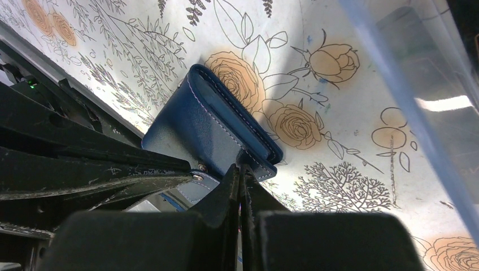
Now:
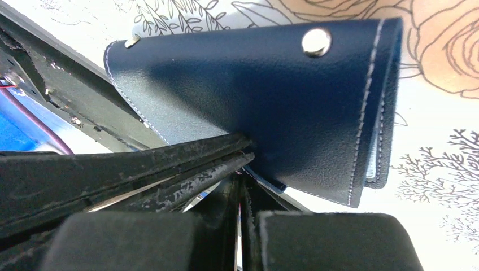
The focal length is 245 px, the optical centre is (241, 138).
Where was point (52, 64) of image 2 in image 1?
[114, 129]
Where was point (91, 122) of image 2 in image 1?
hidden
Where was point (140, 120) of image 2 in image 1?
hidden
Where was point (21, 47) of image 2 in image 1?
[98, 120]
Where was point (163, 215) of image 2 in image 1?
on the gripper
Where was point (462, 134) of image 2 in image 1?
[308, 168]
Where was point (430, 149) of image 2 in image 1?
[302, 177]
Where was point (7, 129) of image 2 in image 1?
hidden
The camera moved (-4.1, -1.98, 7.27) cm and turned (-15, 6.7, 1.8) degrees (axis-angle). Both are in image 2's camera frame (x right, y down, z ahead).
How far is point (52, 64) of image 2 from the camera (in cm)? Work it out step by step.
Same point in image 1: (114, 129)
Lens distortion: small
Corrected for the turn = (114, 129) rotated by (15, -6.7, -1.8) degrees = (67, 64)
Shift in x = 67 − 52 = 15 px
Pixels from centre = 67 − 241 = -174 px
Depth = (focal length × move right − pixels from centre × move ahead) ÷ shift = (245 × (-4.1) − (-174) × 7.27) ÷ 15 = (-1004.5 − (-1264.98)) ÷ 15 = 260.48 ÷ 15 = 17.4 cm
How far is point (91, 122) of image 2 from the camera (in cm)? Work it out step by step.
Same point in image 1: hidden, so can't triangulate
Depth ≈ 22.7 cm
